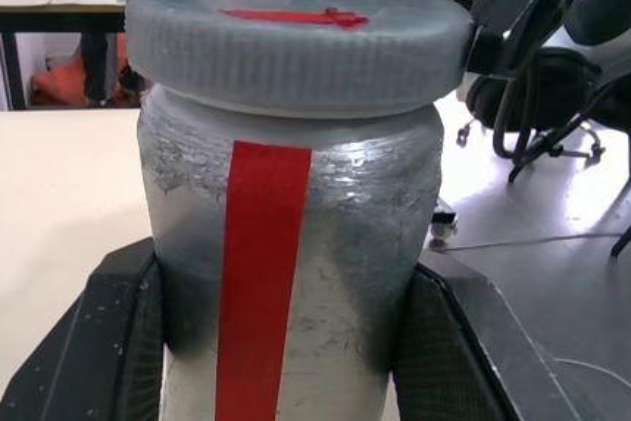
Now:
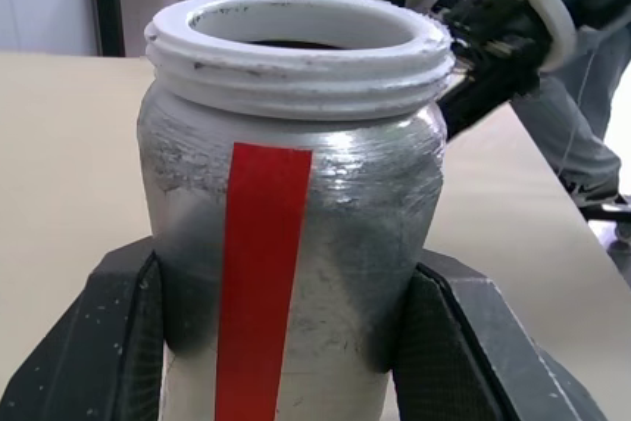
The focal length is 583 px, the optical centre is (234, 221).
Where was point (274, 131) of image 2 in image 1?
moved
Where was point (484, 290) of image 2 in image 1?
on the gripper
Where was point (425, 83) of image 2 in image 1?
moved
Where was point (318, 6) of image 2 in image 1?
moved
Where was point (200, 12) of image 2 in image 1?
moved
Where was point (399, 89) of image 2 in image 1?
moved
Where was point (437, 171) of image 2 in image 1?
on the gripper
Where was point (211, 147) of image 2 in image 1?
moved
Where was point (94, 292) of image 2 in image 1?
on the gripper
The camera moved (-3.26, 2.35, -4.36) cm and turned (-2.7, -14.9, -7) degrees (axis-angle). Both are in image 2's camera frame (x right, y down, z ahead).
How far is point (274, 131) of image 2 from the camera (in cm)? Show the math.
Same point in image 1: it moved, so can't triangulate
Estimated depth ≈ 6.8 cm
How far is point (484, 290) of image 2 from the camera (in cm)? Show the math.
Same point in image 1: it moves with the camera, so can't triangulate
Estimated depth ≈ 7.5 cm
